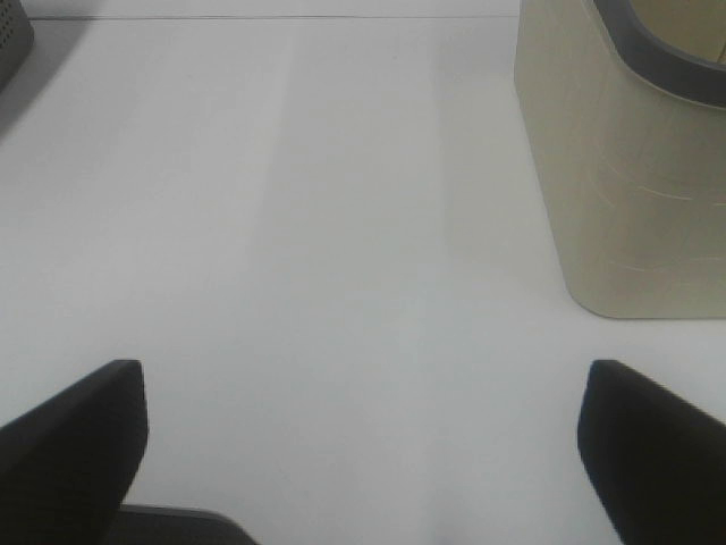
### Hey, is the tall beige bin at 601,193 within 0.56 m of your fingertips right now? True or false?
True.

